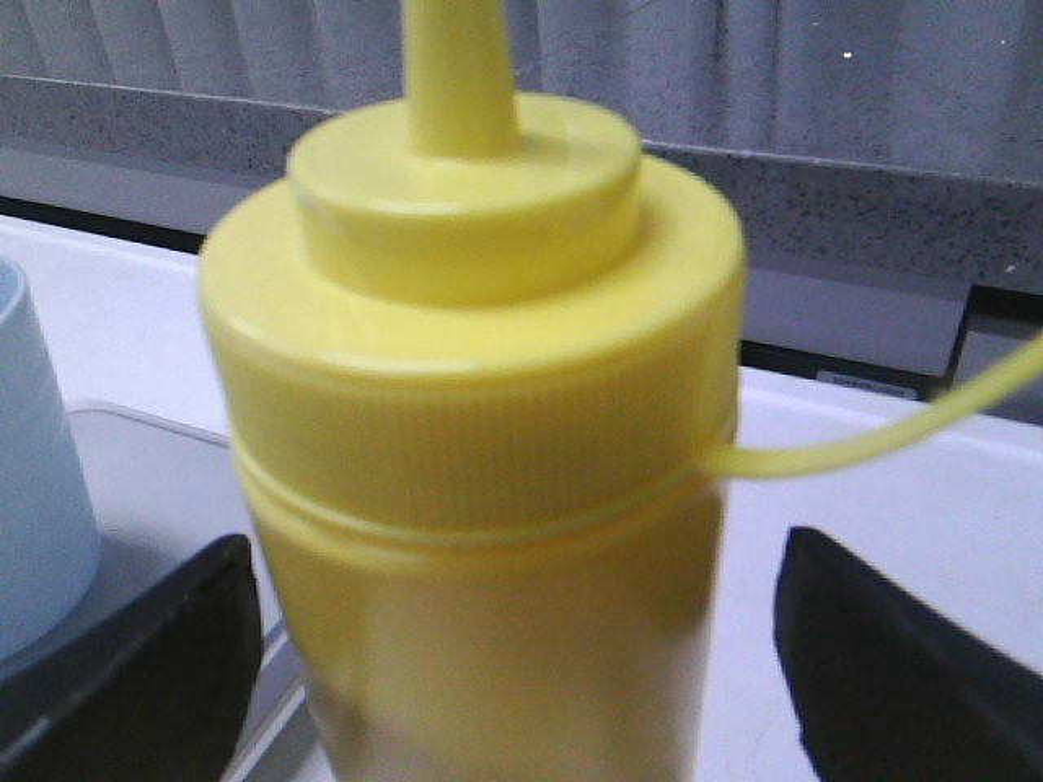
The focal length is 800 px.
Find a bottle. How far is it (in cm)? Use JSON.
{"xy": [473, 318], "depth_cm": 7.3}
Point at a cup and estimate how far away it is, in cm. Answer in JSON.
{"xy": [49, 530], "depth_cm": 18.8}
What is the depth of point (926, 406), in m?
0.319
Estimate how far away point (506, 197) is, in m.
0.073
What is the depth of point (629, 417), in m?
0.076
